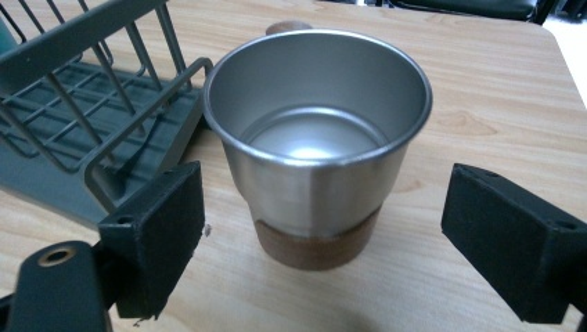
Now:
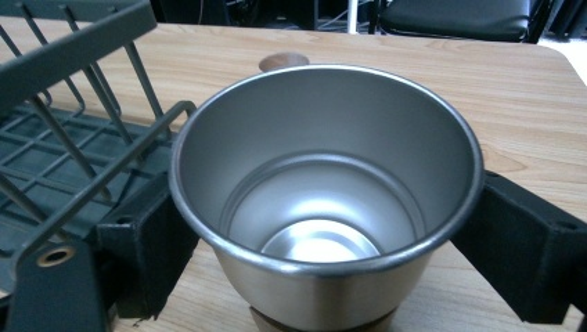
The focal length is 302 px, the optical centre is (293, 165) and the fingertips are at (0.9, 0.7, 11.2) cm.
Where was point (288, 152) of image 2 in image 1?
[290, 103]
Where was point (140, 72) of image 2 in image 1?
[169, 29]
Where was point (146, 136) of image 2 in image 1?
[173, 85]
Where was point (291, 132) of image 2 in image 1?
[293, 86]
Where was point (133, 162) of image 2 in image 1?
[161, 107]
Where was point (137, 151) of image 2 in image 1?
[166, 97]
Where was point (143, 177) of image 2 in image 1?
[167, 123]
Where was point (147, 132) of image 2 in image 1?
[174, 81]
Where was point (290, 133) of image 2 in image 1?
[292, 87]
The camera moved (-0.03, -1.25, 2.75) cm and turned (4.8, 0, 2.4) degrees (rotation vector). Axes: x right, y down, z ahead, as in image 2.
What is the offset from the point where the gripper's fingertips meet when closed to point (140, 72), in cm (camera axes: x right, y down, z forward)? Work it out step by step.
Same point in image 1: (169, 29)
Lens distortion: small
Corrected for the turn = (169, 29) rotated by (-4.8, 0, -2.4) degrees = (168, 63)
Parallax in x = 168 − 140 = 28 px
Pixels from centre = 168 − 293 = -125 px
Depth = (focal length × move right − pixels from centre × move ahead) ÷ parallax = (302 × (-0.03) − (-125) × 2.75) ÷ 28 = (-9.06 − (-343.75)) ÷ 28 = 334.69 ÷ 28 = 12.0 cm
Right of the camera = (x − centre x) × depth ÷ focal length = (140 − 293) × 12.0 ÷ 302 = -6.1 cm
Down from the camera = (y − centre y) × depth ÷ focal length = (72 − 165) × 12.0 ÷ 302 = -3.7 cm
Offset = (right, down, depth) − fingertips = (-6.1, -3.7, 12.0) − (0.9, 0.7, 11.2) = (-7.0, -4.4, 0.8) cm
Between the fingers? no
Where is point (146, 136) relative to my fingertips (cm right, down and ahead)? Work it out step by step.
Same point in image 1: (173, 85)
Lens distortion: small
Corrected for the turn = (173, 85) rotated by (-4.8, 0, -2.4) degrees = (172, 117)
Parallax in x = 172 − 146 = 26 px
Pixels from centre = 172 − 293 = -121 px
Depth = (focal length × move right − pixels from centre × move ahead) ÷ parallax = (302 × (-0.03) − (-121) × 2.75) ÷ 26 = (-9.06 − (-332.75)) ÷ 26 = 323.69 ÷ 26 = 12.4 cm
Right of the camera = (x − centre x) × depth ÷ focal length = (146 − 293) × 12.4 ÷ 302 = -6.0 cm
Down from the camera = (y − centre y) × depth ÷ focal length = (136 − 165) × 12.4 ÷ 302 = -1.2 cm
Offset = (right, down, depth) − fingertips = (-6.0, -1.2, 12.4) − (0.9, 0.7, 11.2) = (-6.9, -1.9, 1.2) cm
Between the fingers? no
